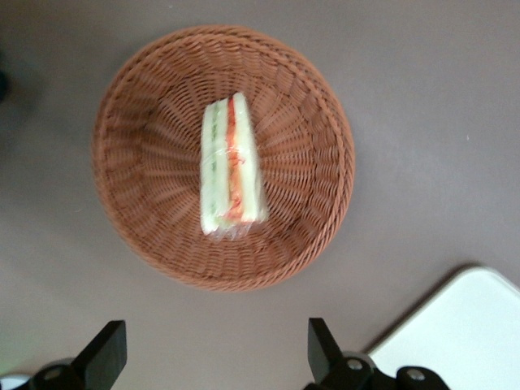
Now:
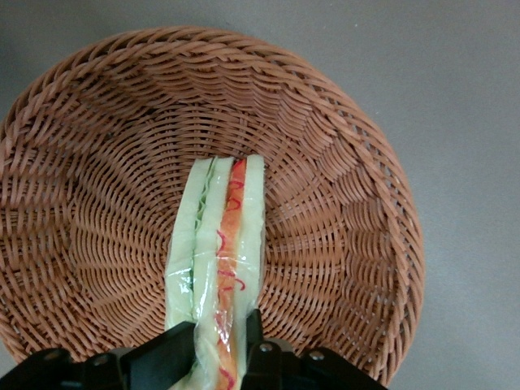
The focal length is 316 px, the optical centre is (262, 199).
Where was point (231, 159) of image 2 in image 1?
[226, 99]
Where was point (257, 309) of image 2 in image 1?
on the gripper
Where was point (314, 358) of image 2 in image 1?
on the gripper
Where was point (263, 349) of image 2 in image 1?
on the gripper
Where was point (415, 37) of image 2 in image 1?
out of view
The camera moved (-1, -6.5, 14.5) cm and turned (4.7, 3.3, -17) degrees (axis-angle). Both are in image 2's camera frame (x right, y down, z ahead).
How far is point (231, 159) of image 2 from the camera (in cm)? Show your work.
Match in image 1: (226, 99)
Lens distortion: small
Without the rotation = (226, 99) rotated by (-4.7, -3.3, 17) degrees = (235, 117)
Parallax in y = 117 − 159 = -42 px
Pixels from centre = 117 − 199 = -82 px
Depth = (focal length × move down − pixels from centre × move ahead) / parallax = (316 × (-6.5) − (-82) × 14.5) / (-42) = (-2054 − (-1189)) / (-42) = -865 / (-42) = 20.6 cm
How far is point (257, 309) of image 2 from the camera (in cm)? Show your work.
Match in image 1: it moves with the camera, so can't triangulate
Depth by eye ≈ 14.9 cm
